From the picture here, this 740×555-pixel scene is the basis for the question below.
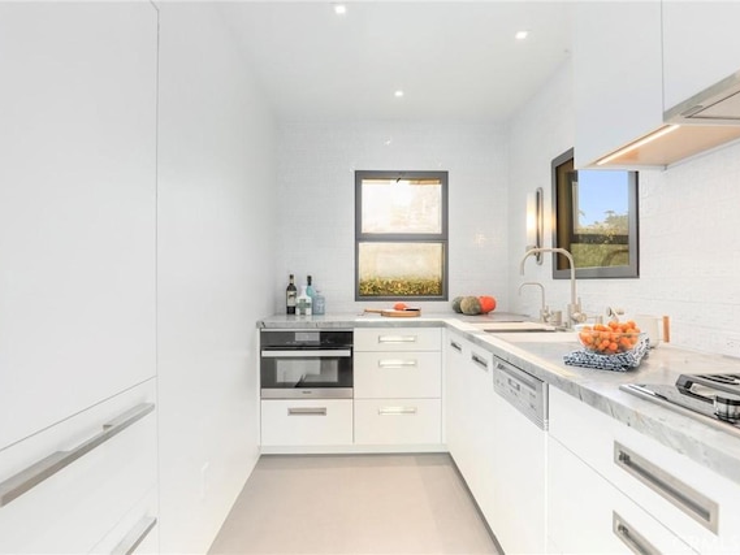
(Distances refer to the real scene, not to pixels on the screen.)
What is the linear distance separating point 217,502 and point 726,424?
6.89 ft

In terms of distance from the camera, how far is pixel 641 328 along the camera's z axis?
1644mm

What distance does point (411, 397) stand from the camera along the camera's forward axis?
2998mm

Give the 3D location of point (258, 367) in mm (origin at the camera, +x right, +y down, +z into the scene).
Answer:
(-782, 628, 2938)

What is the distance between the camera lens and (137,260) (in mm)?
1280

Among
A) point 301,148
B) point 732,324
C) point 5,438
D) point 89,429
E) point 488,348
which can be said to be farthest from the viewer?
point 301,148

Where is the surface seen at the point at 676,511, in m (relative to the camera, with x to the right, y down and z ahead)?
(0.59, 0.45, 0.80)

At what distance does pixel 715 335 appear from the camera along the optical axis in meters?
1.51

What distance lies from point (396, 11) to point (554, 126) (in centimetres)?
135

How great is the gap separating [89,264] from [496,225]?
3.26 m

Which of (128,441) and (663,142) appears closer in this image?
(128,441)

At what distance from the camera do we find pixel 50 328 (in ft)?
2.93

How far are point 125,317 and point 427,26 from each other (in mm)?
2072

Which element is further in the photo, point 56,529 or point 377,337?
point 377,337

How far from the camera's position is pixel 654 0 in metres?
1.28

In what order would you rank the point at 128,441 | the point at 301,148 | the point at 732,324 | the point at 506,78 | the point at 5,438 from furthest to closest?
the point at 301,148 > the point at 506,78 > the point at 732,324 > the point at 128,441 > the point at 5,438

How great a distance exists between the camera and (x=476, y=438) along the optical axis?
220 cm

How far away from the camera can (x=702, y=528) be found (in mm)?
744

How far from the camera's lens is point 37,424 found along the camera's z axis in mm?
850

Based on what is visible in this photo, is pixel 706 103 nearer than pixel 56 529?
No

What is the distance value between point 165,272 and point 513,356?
1312mm

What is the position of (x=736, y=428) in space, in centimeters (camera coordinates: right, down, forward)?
(65, 27, 74)

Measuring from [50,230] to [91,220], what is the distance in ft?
0.48
